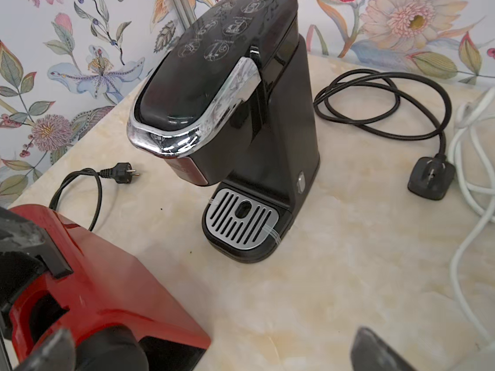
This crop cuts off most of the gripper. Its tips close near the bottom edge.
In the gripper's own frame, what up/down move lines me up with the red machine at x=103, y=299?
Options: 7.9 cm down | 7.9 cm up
7.9 cm down
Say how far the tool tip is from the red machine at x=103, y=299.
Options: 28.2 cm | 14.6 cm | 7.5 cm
14.6 cm
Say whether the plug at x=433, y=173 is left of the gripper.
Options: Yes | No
No
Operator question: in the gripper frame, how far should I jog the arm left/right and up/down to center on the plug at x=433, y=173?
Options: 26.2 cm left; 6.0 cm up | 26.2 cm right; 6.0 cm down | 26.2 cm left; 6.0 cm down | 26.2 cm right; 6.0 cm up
26.2 cm right; 6.0 cm down
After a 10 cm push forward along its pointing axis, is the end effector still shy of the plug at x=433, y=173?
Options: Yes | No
Yes
